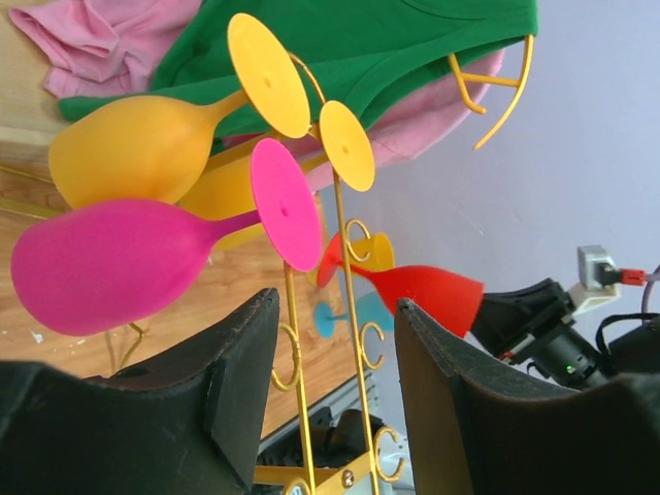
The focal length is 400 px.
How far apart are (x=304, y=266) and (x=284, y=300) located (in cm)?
55.3

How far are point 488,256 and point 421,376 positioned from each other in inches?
30.90

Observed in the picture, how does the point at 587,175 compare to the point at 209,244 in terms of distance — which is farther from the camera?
the point at 587,175

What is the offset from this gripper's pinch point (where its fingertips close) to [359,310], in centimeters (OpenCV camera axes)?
(4.6, 9.8, 63.9)

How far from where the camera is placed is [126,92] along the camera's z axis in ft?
1.71

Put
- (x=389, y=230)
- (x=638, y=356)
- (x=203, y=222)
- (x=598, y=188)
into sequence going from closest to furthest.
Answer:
1. (x=203, y=222)
2. (x=638, y=356)
3. (x=598, y=188)
4. (x=389, y=230)

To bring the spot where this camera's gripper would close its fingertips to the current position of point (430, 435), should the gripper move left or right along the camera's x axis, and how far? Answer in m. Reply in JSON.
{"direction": "right", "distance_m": 0.021}

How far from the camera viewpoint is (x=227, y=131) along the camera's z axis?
45.8cm

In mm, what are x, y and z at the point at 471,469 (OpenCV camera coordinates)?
(22, 35, 65)

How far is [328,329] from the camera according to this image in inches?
33.34

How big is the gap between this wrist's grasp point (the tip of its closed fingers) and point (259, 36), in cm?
17.2

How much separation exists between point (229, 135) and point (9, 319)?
0.950 feet

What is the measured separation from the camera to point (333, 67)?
15.89 inches

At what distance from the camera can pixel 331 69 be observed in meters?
0.40

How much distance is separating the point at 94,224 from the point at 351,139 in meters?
0.20

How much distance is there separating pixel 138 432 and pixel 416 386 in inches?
2.81

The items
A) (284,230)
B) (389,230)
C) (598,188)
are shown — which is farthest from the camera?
(389,230)

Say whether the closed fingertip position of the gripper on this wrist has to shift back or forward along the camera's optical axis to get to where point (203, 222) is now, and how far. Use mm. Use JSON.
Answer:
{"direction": "forward", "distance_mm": 88}

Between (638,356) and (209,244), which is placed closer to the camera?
(209,244)

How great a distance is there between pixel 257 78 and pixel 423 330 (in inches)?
7.02

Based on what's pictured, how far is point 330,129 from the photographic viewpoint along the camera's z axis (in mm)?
302

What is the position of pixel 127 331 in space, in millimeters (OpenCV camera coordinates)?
(-251, 96, 480)

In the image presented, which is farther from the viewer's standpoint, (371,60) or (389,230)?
(389,230)

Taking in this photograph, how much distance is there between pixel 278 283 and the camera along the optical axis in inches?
29.46

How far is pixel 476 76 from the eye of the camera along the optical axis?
38.3 centimetres

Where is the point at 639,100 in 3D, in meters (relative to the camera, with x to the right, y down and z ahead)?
(0.524, -0.260, 0.686)

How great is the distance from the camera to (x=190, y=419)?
63 mm
